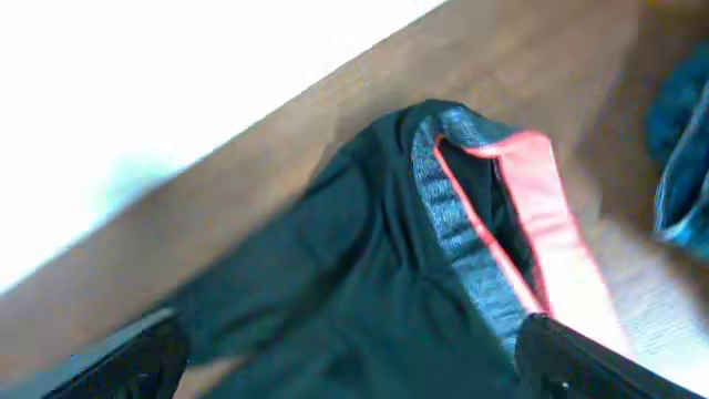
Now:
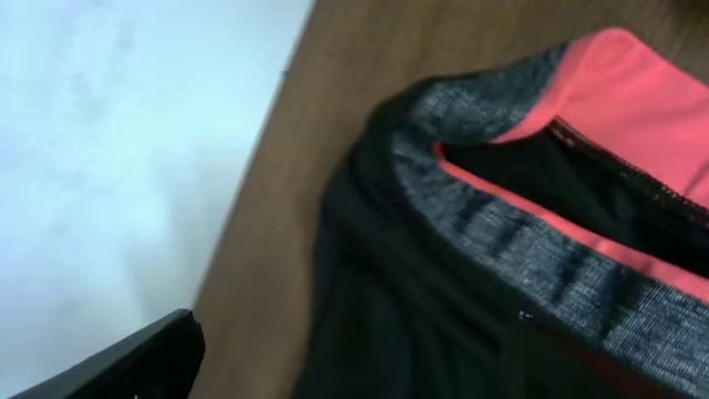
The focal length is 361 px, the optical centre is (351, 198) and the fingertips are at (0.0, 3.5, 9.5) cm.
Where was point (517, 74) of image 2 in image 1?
[495, 128]
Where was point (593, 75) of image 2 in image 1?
[525, 151]
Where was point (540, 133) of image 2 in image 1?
[487, 159]
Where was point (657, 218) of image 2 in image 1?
[507, 228]
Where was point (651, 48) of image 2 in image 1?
[554, 156]
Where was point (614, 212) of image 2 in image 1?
[494, 216]
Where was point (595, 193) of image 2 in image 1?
[492, 203]
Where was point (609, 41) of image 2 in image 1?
[541, 142]
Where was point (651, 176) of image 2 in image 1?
[517, 209]
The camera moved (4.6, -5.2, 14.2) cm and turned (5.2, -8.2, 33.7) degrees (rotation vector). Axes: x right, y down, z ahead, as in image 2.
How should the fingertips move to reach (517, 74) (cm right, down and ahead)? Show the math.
Same point in image 1: (495, 128)
Lens distortion: small
With the camera's turn undone = (495, 128) rotated by (-5.2, 8.2, -33.7) degrees = (494, 71)
Parallax in x = 494 - 517 = -23 px
Pixels from centre = 494 - 351 = 143 px
Depth = (focal length * move right - pixels from centre * move ahead) / parallax = (361 * 4.6 - 143 * 14.2) / (-23) = (1660.6 - 2030.6) / (-23) = -370 / (-23) = 16.1 cm
Right of the camera = (x - centre x) * depth / focal length = (517 - 351) * 16.1 / 361 = 7.4 cm
Down from the camera = (y - centre y) * depth / focal length = (74 - 198) * 16.1 / 361 = -5.5 cm
From the fingertips = (right, down, depth) - fingertips = (7.4, -5.5, 16.1) - (0.0, 3.5, 9.5) = (7.4, -9.0, 6.6) cm
Between the fingers? no
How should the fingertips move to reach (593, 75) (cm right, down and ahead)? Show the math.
Same point in image 1: (525, 151)
Lens distortion: small
With the camera's turn undone = (525, 151) rotated by (-5.2, 8.2, -33.7) degrees = (535, 72)
Parallax in x = 535 - 593 = -58 px
Pixels from centre = 535 - 351 = 184 px
Depth = (focal length * move right - pixels from centre * move ahead) / parallax = (361 * 4.6 - 184 * 14.2) / (-58) = (1660.6 - 2612.8) / (-58) = -952.2 / (-58) = 16.4 cm
Right of the camera = (x - centre x) * depth / focal length = (593 - 351) * 16.4 / 361 = 11.0 cm
Down from the camera = (y - centre y) * depth / focal length = (75 - 198) * 16.4 / 361 = -5.6 cm
From the fingertips = (right, down, depth) - fingertips = (11.0, -5.6, 16.4) - (0.0, 3.5, 9.5) = (11.0, -9.1, 6.9) cm
Between the fingers? no
